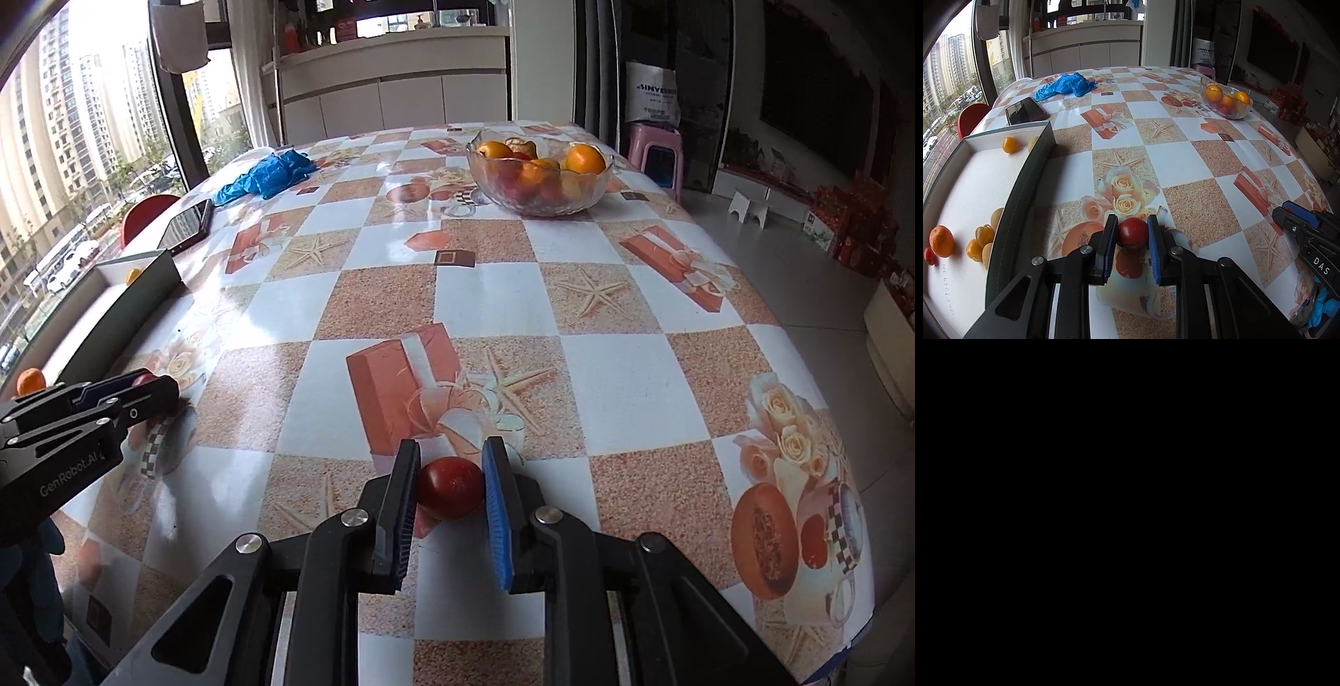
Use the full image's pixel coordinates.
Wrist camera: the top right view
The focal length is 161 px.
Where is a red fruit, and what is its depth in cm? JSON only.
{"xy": [1132, 232], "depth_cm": 10.6}
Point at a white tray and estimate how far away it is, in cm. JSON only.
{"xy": [1026, 180], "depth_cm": 12.6}
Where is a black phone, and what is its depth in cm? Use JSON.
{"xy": [1024, 111], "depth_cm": 25.2}
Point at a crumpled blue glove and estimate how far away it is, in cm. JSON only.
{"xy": [1064, 85], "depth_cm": 30.2}
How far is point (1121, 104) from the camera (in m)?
0.270
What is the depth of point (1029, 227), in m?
0.120
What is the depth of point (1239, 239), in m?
0.117
